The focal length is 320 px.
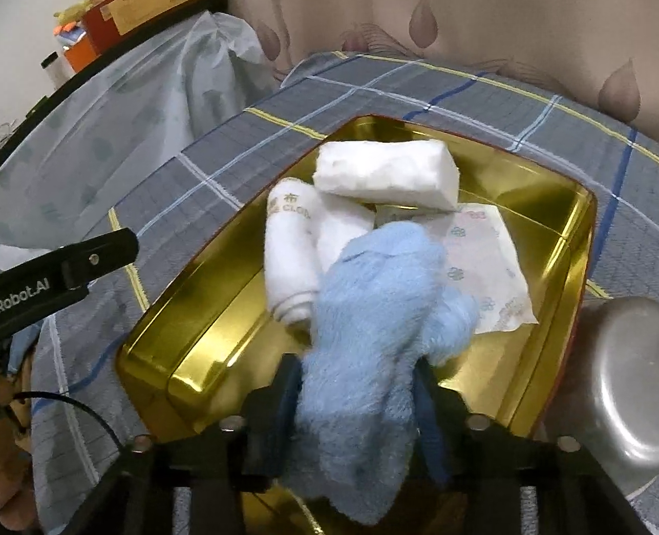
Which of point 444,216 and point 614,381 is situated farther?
point 444,216

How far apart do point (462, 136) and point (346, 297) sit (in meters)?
0.14

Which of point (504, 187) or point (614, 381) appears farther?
point (504, 187)

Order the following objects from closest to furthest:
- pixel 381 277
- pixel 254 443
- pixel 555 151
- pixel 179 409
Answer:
pixel 254 443
pixel 381 277
pixel 179 409
pixel 555 151

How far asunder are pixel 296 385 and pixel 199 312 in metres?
0.10

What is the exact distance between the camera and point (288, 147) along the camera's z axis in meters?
0.29

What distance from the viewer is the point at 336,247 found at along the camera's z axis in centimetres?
16.4

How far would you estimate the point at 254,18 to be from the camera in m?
0.42

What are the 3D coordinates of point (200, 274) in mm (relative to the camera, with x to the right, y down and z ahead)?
(-72, 3, 167)

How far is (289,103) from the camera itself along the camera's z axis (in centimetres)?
36.0

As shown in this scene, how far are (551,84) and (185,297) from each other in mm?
428

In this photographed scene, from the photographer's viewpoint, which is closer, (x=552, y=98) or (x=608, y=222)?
(x=608, y=222)

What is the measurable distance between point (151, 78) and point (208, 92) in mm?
154

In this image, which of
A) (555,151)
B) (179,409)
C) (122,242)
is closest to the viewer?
(122,242)

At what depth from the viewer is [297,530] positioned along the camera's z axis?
11.2cm

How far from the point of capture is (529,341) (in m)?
0.14

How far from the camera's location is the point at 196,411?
15.9cm

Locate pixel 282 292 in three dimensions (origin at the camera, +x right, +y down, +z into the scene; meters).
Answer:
(-0.022, 0.011, 0.148)

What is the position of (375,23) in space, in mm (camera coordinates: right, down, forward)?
(65, -402, 401)

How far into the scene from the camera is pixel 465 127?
0.845 feet

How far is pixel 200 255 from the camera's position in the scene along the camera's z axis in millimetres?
162

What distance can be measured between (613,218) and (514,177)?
0.336 ft

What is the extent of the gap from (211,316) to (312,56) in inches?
18.97
